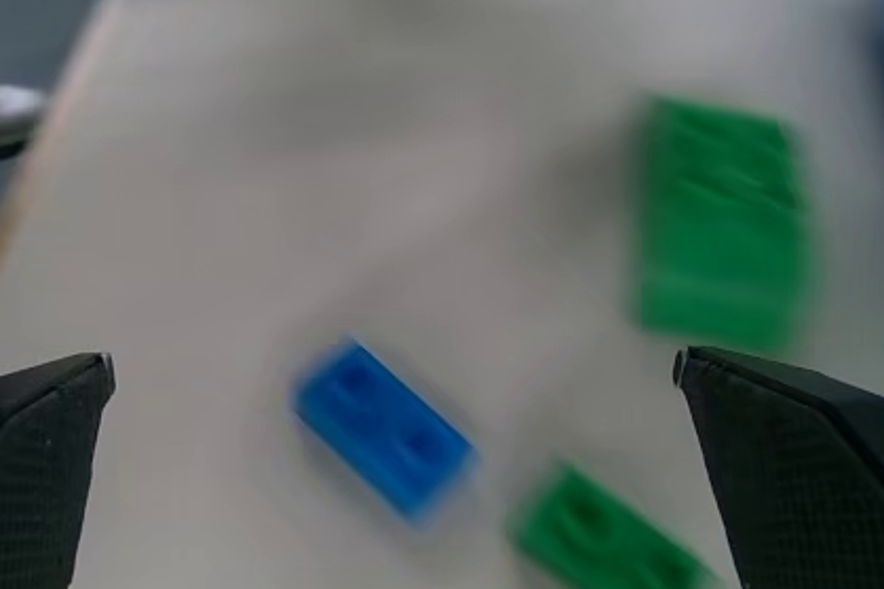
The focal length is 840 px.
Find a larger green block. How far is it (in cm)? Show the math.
Position in the image: (724, 269)
Edge pixels: (643, 223), (807, 226)
Size in the image = √((807 − 643)² + (226 − 223)²) = 164 px
Real size ≈ 3.3 cm
Depth = focal length × real size ÷ size in the image = 840 × 3.3 ÷ 164 = 16.9 cm
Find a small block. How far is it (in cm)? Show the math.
Position in the image: (393, 438)
Edge pixels: (317, 366), (447, 490)
Size in the image = √((447 − 317)² + (490 − 366)²) = 180 px
Real size ≈ 3.2 cm
Depth = focal length × real size ÷ size in the image = 840 × 3.2 ÷ 180 = 14.9 cm
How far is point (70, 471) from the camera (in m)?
0.087
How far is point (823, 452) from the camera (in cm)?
7.3
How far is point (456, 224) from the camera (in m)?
0.187
